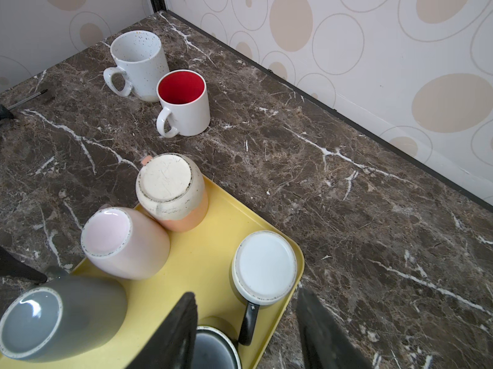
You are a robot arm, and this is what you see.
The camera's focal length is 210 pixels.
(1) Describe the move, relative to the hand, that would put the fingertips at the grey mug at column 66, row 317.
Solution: Left by 173 mm, then down by 110 mm, then forward by 63 mm
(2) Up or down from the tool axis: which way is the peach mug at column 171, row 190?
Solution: Down
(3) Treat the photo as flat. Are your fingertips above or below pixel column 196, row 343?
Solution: Above
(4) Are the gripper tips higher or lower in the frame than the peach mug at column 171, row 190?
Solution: Lower
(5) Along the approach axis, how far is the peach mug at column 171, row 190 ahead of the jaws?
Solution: Approximately 170 mm
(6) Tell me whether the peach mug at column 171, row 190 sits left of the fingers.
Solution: Yes
